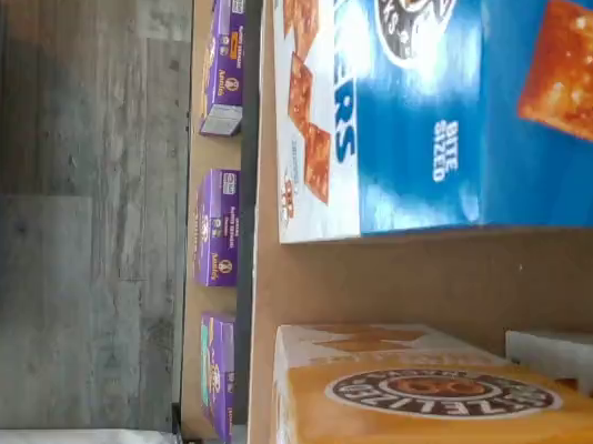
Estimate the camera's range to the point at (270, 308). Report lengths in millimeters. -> 332mm.
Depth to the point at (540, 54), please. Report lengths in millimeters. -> 131mm.
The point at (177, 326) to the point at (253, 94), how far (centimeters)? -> 70.8cm.
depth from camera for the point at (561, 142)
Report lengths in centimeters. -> 13.0cm.
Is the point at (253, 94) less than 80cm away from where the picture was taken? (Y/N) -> Y.
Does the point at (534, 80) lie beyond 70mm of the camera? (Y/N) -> Y.
